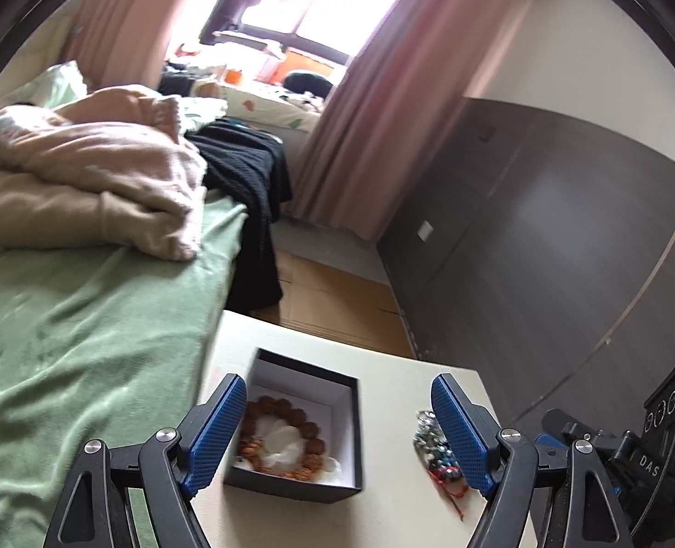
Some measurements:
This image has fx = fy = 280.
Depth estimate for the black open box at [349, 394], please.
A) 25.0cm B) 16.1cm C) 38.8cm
A) 25.0cm
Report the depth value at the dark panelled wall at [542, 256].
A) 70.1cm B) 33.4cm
A) 70.1cm
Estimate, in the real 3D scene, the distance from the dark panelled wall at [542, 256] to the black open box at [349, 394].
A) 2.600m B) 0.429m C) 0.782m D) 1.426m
C) 0.782m
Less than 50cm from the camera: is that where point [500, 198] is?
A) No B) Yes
A) No
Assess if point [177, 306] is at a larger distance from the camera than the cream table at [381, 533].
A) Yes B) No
A) Yes
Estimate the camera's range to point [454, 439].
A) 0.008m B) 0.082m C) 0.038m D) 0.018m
B) 0.082m
